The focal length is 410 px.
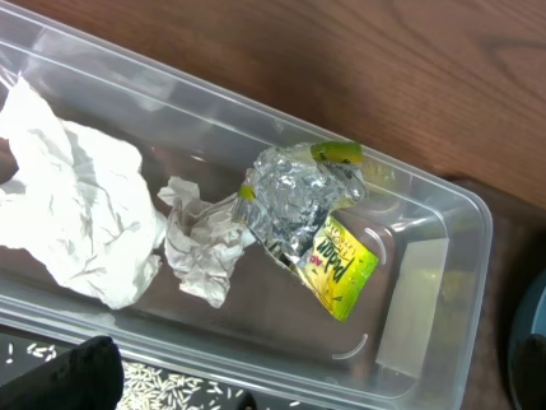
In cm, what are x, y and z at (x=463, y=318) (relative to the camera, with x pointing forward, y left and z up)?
(21.9, -10.7, -6.4)

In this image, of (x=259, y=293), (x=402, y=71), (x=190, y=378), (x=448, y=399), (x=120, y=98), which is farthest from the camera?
(x=402, y=71)

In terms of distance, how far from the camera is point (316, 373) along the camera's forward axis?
283 millimetres

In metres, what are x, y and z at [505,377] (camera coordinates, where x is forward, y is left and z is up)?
(0.314, -0.189, -0.140)

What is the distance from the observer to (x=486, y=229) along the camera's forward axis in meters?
0.228

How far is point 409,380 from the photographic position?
23.7 centimetres

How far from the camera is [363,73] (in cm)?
34.9

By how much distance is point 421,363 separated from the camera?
234 mm

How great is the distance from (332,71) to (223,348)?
0.232 meters

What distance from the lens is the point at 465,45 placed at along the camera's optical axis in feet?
1.236

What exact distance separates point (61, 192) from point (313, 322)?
18.2 cm

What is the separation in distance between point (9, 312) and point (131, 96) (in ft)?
0.428

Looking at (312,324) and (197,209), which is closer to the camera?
(197,209)

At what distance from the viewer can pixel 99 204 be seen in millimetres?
259

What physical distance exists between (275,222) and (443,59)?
0.812ft

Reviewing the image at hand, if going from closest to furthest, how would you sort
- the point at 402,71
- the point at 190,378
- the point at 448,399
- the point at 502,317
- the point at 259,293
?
the point at 448,399 → the point at 190,378 → the point at 259,293 → the point at 502,317 → the point at 402,71

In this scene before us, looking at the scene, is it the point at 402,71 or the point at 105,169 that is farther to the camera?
the point at 402,71

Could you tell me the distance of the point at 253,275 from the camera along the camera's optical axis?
29.5 centimetres

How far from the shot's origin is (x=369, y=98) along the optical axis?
0.344m

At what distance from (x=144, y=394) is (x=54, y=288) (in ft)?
0.285

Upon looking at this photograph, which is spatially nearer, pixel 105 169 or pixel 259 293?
pixel 105 169

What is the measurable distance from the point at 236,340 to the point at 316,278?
70mm

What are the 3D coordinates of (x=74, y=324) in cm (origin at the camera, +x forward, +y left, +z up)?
(24.3, 11.1, -6.7)
